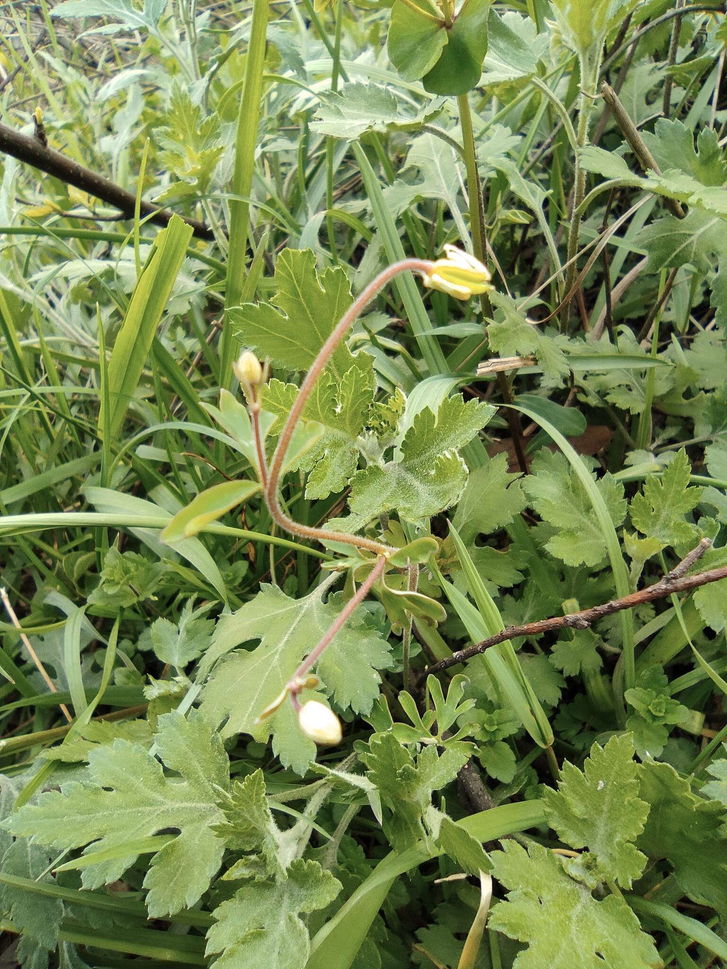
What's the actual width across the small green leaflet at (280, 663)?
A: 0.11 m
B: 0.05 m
B
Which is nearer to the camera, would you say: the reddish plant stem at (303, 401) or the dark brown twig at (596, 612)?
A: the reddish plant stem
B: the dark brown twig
A
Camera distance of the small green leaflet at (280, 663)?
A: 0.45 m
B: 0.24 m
B
